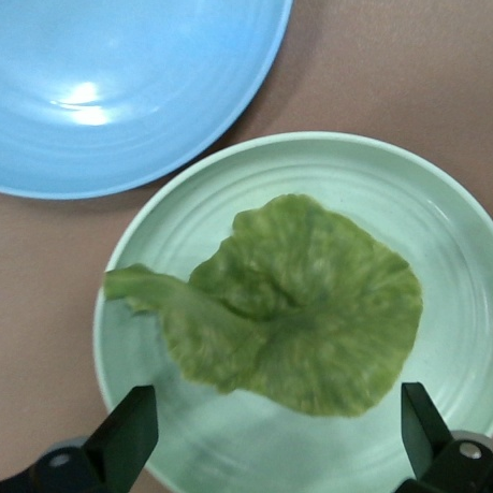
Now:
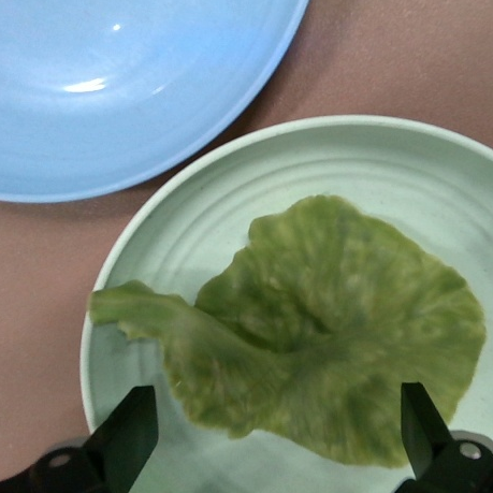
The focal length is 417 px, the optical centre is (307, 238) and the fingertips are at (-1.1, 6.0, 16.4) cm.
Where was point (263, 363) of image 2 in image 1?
[245, 330]
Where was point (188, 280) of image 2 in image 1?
[182, 264]
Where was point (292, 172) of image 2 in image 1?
[268, 175]
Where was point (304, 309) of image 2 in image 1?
[278, 287]
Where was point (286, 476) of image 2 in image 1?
[264, 429]
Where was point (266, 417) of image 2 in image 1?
[248, 378]
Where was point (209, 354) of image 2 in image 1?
[201, 323]
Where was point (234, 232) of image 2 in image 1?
[221, 224]
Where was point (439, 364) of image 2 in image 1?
[388, 331]
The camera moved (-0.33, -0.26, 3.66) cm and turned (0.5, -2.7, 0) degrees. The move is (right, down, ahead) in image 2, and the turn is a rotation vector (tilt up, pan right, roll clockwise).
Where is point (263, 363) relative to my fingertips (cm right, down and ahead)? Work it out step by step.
Same point in image 1: (245, 330)
Lens distortion: small
Corrected for the turn = (245, 330) rotated by (-0.5, 2.7, 0) degrees = (265, 333)
Parallax in y = 333 − 363 = -30 px
Pixels from centre = 333 − 238 = 95 px
Depth = (focal length × move down − pixels from centre × move ahead) ÷ parallax = (417 × (-0.26) − 95 × 3.66) ÷ (-30) = (-108.42 − 347.7) ÷ (-30) = -456.12 ÷ (-30) = 15.2 cm
Right of the camera = (x − centre x) × depth ÷ focal length = (263 − 307) × 15.2 ÷ 417 = -1.6 cm
Down from the camera = (y − centre y) × depth ÷ focal length = (363 − 238) × 15.2 ÷ 417 = 4.6 cm
Offset = (right, down, depth) − fingertips = (-1.6, 4.6, 15.2) − (-1.1, 6.0, 16.4) = (-0.5, -1.4, -1.2) cm
Between the fingers? maybe
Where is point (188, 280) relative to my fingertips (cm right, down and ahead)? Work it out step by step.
Same point in image 1: (182, 264)
Lens distortion: small
Corrected for the turn = (182, 264) rotated by (-0.5, 2.7, 0) degrees = (203, 267)
Parallax in x = 203 − 188 = 15 px
Pixels from centre = 203 − 307 = -104 px
Depth = (focal length × move right − pixels from centre × move ahead) ÷ parallax = (417 × (-0.33) − (-104) × 3.66) ÷ 15 = (-137.61 − (-380.64)) ÷ 15 = 243.03 ÷ 15 = 16.2 cm
Right of the camera = (x − centre x) × depth ÷ focal length = (188 − 307) × 16.2 ÷ 417 = -4.6 cm
Down from the camera = (y − centre y) × depth ÷ focal length = (280 − 238) × 16.2 ÷ 417 = 1.6 cm
Offset = (right, down, depth) − fingertips = (-4.6, 1.6, 16.2) − (-1.1, 6.0, 16.4) = (-3.5, -4.4, -0.2) cm
Between the fingers? no
